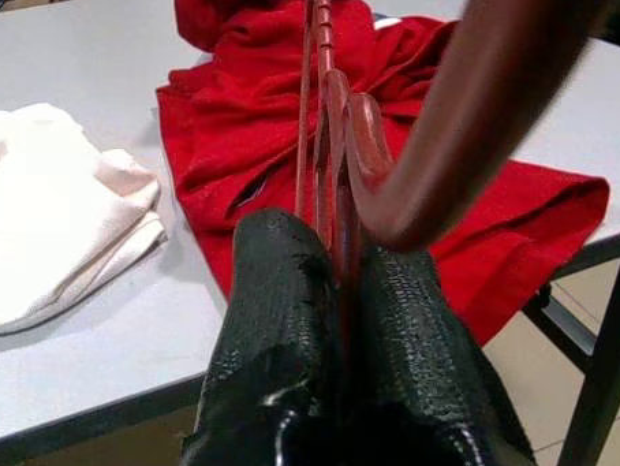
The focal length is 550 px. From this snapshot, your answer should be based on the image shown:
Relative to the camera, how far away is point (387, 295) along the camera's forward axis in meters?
0.067

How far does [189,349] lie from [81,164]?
4.90 inches

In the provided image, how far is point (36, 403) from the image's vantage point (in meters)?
0.212

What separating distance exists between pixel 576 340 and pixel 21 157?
18.02 inches

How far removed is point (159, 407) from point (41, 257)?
9.1cm

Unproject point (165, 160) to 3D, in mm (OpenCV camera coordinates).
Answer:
(-95, -47, 360)

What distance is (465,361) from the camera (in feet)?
0.199

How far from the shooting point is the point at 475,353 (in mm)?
63

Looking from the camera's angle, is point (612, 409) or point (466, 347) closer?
point (466, 347)

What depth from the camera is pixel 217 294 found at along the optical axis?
0.842 ft

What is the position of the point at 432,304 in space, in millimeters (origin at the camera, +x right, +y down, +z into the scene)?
(14, 8, 66)

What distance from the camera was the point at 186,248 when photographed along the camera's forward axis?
0.932 feet

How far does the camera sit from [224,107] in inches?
13.55

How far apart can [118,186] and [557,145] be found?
25.6 cm

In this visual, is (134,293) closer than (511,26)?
No

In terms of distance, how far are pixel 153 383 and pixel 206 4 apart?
272 mm

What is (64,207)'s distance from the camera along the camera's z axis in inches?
10.73

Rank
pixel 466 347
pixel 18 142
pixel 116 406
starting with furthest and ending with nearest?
pixel 18 142 > pixel 116 406 > pixel 466 347

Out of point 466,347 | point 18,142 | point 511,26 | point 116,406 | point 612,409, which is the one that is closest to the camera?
point 511,26

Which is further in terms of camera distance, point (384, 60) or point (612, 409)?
point (612, 409)

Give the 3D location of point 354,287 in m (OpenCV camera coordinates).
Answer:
(0.006, 0.007, 0.072)

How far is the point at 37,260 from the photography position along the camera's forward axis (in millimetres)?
251
